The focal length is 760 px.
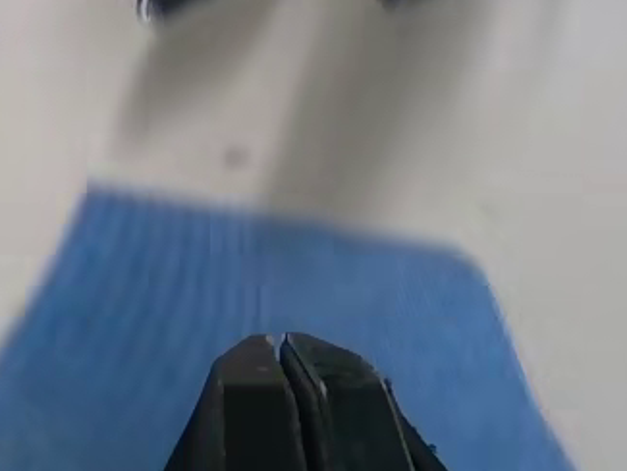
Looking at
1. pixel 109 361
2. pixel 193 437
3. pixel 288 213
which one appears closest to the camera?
pixel 193 437

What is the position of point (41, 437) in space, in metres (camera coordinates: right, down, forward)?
(-0.040, 0.029, 0.106)

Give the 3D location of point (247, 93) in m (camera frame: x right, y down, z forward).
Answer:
(-0.017, -0.036, 0.199)

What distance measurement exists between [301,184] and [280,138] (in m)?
0.02

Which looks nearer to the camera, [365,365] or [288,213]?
[365,365]

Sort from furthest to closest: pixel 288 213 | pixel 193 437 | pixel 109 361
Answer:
pixel 288 213
pixel 109 361
pixel 193 437

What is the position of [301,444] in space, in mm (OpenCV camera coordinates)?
(-1, 19, 68)

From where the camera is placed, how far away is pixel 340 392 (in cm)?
7.4

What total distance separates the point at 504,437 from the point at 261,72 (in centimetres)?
11.6

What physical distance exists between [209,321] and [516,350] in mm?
63

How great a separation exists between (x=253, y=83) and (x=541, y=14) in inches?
3.36

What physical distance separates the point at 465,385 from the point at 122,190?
8.8 cm

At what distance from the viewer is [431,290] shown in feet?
0.49

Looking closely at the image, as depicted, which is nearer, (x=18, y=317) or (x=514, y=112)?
(x=18, y=317)

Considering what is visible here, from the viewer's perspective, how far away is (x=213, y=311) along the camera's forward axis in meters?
0.14

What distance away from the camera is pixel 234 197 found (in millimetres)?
177

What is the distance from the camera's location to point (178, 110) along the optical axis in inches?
7.60

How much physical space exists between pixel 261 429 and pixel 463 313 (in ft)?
0.28

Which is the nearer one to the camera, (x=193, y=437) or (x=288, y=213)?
(x=193, y=437)

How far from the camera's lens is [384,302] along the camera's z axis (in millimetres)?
147

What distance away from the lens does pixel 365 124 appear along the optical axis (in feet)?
0.64

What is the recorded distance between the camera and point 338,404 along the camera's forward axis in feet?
0.24

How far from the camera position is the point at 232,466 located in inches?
2.51
